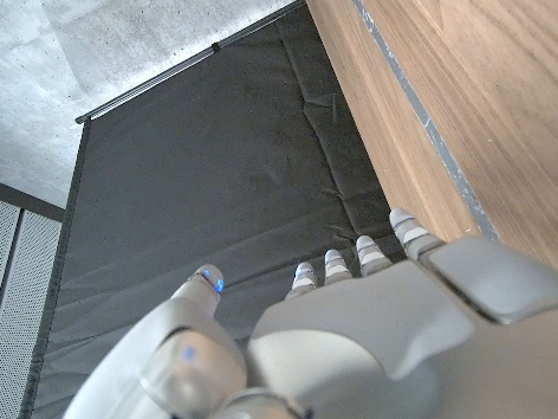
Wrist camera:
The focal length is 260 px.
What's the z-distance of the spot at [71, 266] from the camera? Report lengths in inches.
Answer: around 28.4 inches
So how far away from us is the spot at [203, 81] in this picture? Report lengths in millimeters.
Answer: around 896 millimeters
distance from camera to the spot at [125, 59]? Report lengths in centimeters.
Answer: around 95.4 centimeters
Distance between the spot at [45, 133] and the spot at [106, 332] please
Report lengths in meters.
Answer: around 0.928 meters
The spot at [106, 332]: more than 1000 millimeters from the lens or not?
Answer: no
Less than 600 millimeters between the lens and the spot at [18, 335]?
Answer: no
